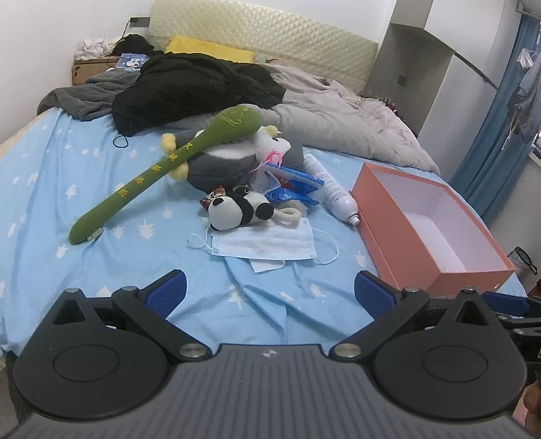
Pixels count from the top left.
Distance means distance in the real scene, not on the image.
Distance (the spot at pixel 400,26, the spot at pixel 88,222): 231.5 centimetres
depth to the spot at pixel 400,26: 146.4 centimetres
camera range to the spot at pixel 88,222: 34.2 centimetres
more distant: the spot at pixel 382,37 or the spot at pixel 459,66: The spot at pixel 382,37
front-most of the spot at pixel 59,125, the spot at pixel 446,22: The spot at pixel 59,125
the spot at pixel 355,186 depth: 58.9 centimetres
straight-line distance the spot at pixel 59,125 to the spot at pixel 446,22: 225.6 centimetres
